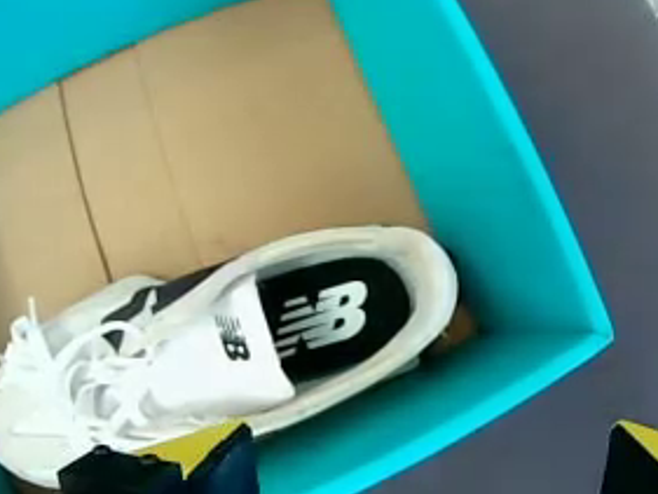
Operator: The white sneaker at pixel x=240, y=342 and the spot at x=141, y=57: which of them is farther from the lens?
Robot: My answer is the spot at x=141, y=57.
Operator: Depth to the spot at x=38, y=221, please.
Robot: Around 0.301 meters.
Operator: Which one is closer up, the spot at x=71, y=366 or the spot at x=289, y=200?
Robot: The spot at x=71, y=366 is nearer the lens.
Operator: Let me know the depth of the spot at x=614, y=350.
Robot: Roughly 0.319 meters.
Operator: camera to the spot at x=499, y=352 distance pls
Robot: About 0.232 meters.
